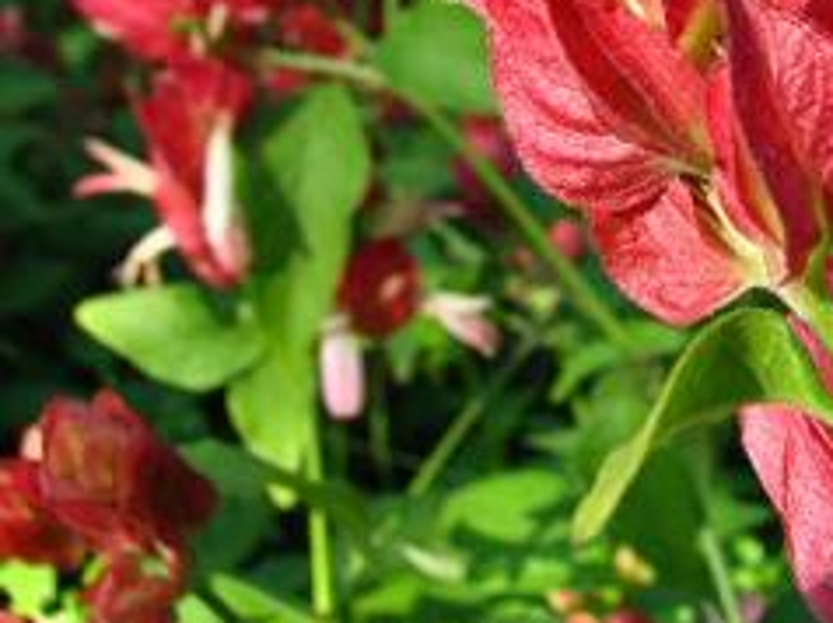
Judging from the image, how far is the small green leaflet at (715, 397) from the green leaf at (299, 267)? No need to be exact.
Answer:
Approx. 0.26 m
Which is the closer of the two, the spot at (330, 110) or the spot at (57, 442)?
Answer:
The spot at (57, 442)
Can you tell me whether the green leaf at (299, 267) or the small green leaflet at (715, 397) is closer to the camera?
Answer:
The small green leaflet
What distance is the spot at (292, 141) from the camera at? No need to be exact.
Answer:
Approx. 0.52 m
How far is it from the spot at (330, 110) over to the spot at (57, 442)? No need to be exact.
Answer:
Approx. 0.14 m
